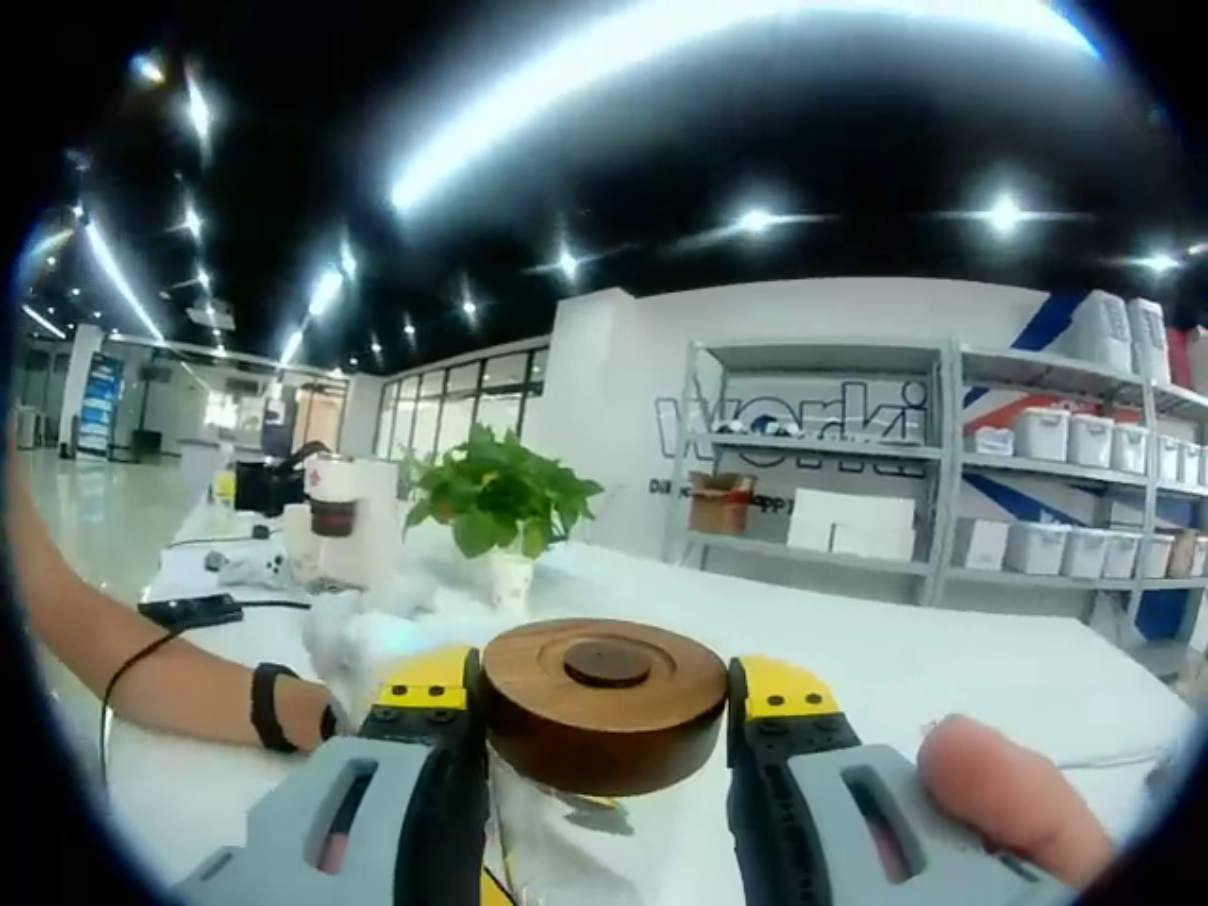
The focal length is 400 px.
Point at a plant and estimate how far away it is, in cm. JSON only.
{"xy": [504, 499], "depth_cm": 67.3}
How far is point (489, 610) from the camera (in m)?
0.566
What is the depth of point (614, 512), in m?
3.121
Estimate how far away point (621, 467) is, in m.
3.144
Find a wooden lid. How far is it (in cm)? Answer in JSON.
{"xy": [601, 706], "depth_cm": 8.2}
